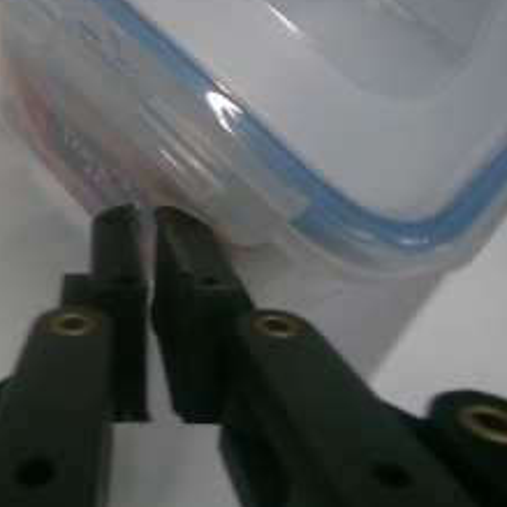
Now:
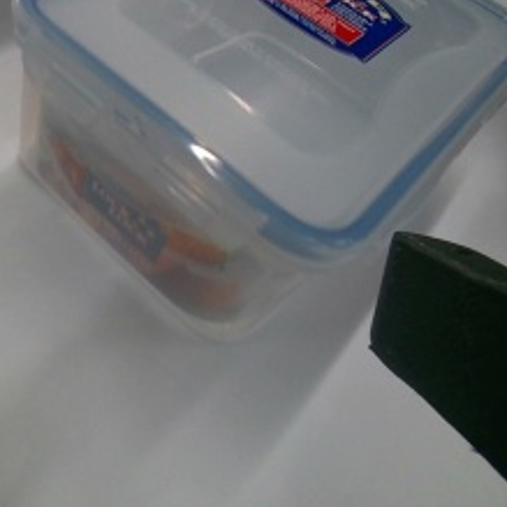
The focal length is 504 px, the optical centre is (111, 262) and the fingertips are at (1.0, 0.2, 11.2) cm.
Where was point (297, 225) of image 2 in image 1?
[352, 212]
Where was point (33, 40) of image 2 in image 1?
out of view
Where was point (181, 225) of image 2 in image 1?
[175, 199]
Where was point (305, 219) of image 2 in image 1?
[365, 204]
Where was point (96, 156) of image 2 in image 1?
[61, 92]
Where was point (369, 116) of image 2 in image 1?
[462, 49]
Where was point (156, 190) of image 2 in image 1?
[139, 147]
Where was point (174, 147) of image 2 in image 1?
[167, 81]
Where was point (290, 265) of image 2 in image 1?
[330, 268]
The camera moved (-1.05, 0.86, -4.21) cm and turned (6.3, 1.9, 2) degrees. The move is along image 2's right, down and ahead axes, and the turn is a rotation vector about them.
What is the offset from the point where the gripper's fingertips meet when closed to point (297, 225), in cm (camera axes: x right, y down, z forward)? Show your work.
Match in image 1: (352, 212)
Lens distortion: small
Without the rotation = (352, 212) rotated by (-6.3, -1.9, -2) degrees = (330, 260)
Shift in y = 260 - 225 = 35 px
Pixels from centre = 260 - 262 = -2 px
Depth = (focal length · move down - pixels from centre · move ahead) / shift = (504 · 0.86 - (-2) · (-4.21)) / 35 = (433.44 - 8.42) / 35 = 425.02 / 35 = 12.1 cm
Right of the camera = (x - centre x) · depth / focal length = (297 - 111) · 12.1 / 504 = 4.5 cm
Down from the camera = (y - centre y) · depth / focal length = (225 - 262) · 12.1 / 504 = -0.9 cm
From the fingertips = (right, down, depth) - fingertips = (4.5, -0.9, 12.1) - (1.0, 0.2, 11.2) = (3.5, -1.1, 0.9) cm
Between the fingers? maybe
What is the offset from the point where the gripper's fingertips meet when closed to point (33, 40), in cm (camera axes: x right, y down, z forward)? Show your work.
Match in image 1: out of view, so can't triangulate
Depth ≈ 14.3 cm
Right of the camera = (x - centre x) · depth / focal length = (33 - 111) · 14.3 / 504 = -2.2 cm
Down from the camera = (y - centre y) · depth / focal length = (40 - 262) · 14.3 / 504 = -6.3 cm
From the fingertips = (right, down, depth) - fingertips = (-2.2, -6.3, 14.3) - (1.0, 0.2, 11.2) = (-3.2, -6.5, 3.1) cm
Between the fingers? no
